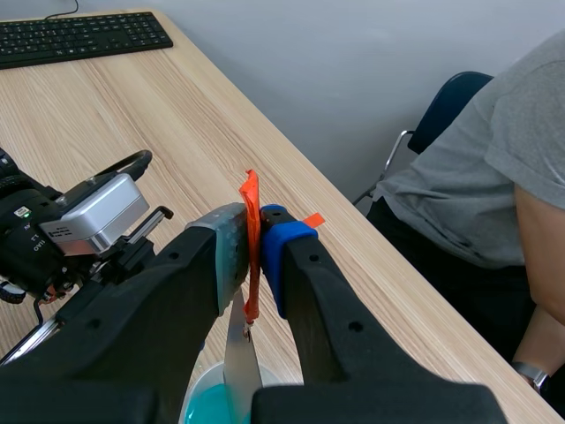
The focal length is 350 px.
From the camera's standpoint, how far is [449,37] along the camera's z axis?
0.789m

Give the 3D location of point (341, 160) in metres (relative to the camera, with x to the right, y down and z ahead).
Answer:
(0.171, -0.159, 1.103)

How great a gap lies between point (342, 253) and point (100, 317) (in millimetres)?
453

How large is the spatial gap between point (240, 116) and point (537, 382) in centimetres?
64.6

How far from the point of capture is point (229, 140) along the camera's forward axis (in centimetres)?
58.8

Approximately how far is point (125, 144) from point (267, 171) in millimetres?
222

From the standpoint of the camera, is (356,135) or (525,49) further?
(356,135)

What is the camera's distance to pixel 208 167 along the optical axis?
0.542 metres

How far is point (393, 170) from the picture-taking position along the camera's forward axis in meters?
0.992

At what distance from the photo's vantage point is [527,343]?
615 millimetres

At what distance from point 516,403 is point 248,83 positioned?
2.779 ft

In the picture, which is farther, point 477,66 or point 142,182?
point 477,66

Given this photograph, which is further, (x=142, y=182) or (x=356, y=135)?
(x=356, y=135)

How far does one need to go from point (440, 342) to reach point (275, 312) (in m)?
0.222

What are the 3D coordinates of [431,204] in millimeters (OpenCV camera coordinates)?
(293, -12, 703)

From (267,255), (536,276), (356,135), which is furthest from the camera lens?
(356,135)

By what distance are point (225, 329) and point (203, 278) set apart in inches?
13.19

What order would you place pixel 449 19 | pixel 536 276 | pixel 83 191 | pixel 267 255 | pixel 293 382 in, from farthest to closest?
pixel 449 19 > pixel 536 276 > pixel 293 382 > pixel 83 191 > pixel 267 255

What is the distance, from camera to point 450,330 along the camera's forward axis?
464 millimetres

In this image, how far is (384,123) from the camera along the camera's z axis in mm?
984

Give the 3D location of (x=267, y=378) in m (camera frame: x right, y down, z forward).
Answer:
(-0.023, 0.186, 0.381)

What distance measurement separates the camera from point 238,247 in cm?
11.7

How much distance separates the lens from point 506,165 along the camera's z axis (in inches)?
20.38
